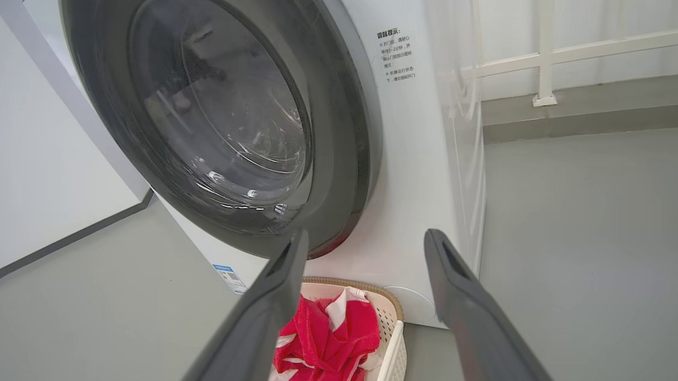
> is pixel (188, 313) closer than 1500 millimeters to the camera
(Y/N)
Y
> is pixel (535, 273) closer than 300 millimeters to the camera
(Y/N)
N
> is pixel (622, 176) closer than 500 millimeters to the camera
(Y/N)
N
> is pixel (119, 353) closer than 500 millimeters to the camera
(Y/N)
N
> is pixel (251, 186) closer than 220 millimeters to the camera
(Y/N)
N
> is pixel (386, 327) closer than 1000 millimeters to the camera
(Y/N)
Y
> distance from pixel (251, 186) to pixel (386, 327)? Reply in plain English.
As the crow flies, pixel (251, 186) to pixel (386, 327) is 339 millimeters.
